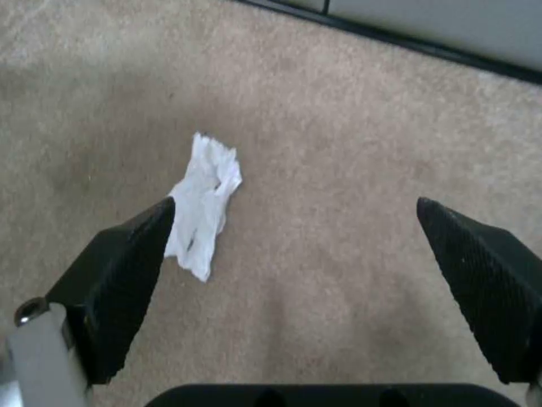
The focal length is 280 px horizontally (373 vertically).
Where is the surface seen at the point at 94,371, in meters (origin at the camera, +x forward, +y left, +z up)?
(0.071, 0.046, -0.033)

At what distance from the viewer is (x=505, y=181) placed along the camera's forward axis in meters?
0.282

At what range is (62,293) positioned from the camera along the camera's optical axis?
69 millimetres

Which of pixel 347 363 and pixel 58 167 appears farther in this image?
pixel 58 167

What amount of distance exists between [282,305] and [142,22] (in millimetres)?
340

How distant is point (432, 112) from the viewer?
324 mm

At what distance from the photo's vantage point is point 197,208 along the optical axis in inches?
9.61

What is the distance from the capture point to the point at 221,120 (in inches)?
12.03

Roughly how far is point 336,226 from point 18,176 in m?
0.308

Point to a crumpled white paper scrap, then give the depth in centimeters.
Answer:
[204, 204], 24.6 centimeters

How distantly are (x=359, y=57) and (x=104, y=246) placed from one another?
1.197 feet

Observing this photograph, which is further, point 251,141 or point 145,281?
point 251,141

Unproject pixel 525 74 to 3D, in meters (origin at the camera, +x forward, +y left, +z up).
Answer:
(0.360, -0.337, 0.128)

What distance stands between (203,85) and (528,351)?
32.6 cm

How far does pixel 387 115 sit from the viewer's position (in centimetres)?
32.1

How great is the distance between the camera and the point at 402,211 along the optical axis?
26.6cm

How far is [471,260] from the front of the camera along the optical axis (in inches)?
3.42

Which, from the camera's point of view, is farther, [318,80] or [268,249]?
[318,80]
